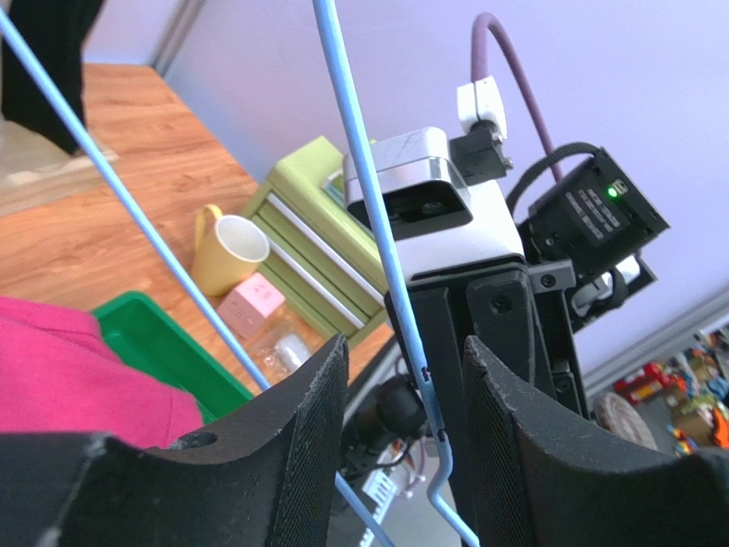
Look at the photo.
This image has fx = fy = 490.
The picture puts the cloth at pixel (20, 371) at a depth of 40.3 cm.
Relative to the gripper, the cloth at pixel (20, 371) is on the left.
